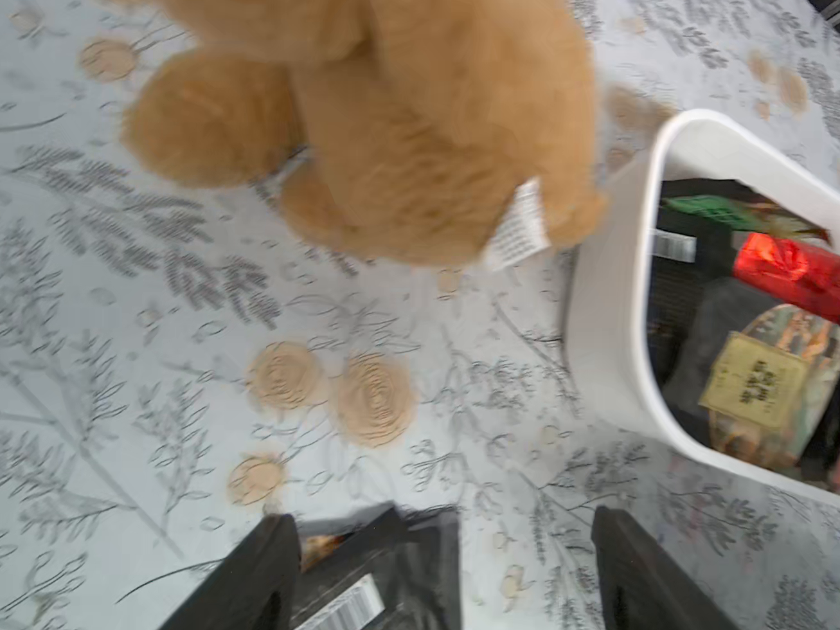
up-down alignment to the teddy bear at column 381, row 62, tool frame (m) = up by 0.086
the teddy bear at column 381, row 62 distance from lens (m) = 0.110
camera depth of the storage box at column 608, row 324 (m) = 0.196
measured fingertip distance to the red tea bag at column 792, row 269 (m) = 0.269
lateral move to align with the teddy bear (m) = left by 0.014
